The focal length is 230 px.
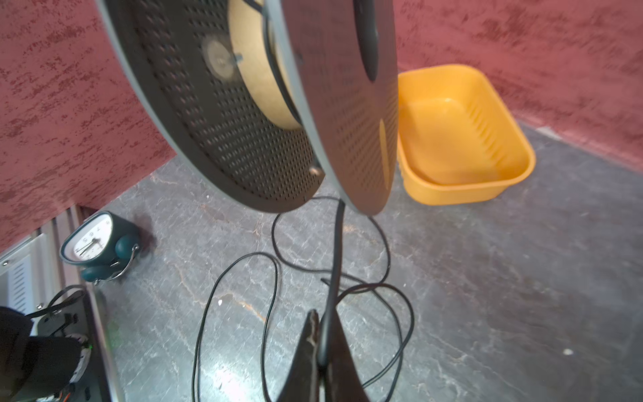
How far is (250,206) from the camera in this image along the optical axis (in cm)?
11.7

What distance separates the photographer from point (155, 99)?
0.084m

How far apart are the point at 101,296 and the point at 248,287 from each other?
25.2 cm

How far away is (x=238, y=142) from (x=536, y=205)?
1.361 feet

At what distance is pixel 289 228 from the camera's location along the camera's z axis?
0.372m

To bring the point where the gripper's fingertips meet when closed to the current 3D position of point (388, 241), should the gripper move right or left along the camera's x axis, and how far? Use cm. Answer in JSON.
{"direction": "right", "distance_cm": 10.6}

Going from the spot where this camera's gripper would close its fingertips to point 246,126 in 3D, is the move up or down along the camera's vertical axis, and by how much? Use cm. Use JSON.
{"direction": "up", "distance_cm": 8.4}

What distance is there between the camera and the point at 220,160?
4.13 inches

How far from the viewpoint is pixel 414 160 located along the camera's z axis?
1.288ft

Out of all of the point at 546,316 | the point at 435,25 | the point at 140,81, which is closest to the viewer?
the point at 140,81

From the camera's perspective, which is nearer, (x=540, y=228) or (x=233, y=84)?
(x=233, y=84)

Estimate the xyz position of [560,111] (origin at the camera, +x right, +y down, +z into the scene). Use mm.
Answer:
(403, -129, 375)

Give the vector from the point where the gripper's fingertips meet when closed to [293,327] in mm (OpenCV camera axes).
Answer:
(-31, 113, 204)

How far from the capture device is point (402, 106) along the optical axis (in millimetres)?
455

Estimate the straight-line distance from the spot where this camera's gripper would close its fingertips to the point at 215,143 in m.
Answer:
0.086

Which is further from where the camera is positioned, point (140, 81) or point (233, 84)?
point (233, 84)

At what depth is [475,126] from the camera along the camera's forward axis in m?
0.398

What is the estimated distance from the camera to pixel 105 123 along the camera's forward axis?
444 mm

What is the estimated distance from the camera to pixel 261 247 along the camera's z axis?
1.193 ft

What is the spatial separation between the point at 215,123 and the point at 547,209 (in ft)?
1.420

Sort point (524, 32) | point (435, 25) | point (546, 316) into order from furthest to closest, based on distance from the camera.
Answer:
point (435, 25)
point (524, 32)
point (546, 316)

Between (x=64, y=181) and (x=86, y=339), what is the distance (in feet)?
1.013

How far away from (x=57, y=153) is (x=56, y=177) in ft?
0.167

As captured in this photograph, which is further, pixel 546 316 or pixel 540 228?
pixel 540 228

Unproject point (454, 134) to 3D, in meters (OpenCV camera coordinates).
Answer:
(0.247, -0.103, 0.407)

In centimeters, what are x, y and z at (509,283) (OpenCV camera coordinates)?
(24.1, 10.4, 28.3)

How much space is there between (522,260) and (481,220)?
0.064 m
